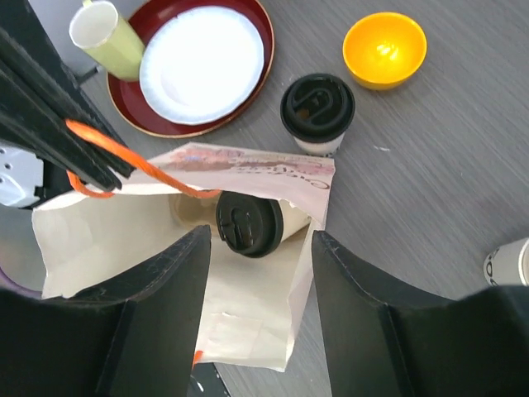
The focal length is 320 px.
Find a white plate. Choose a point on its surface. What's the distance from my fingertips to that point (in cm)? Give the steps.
Where the fingertips would meet: pixel (259, 237), depth ≈ 14.9 cm
White plate: pixel (202, 62), depth ≈ 53.9 cm
Forward = object depth − fingertip depth = 53.9 − 14.9 = 39.0 cm
Right of the fingertips ≈ -10.2 cm
Down from the fingertips ≈ -24.5 cm
Distance = √(forward² + right² + down²) = √(39.0² + (-10.2)² + (-24.5)²) = 47.2 cm
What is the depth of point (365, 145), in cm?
48.2
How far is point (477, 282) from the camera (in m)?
0.41
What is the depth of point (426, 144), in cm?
46.5
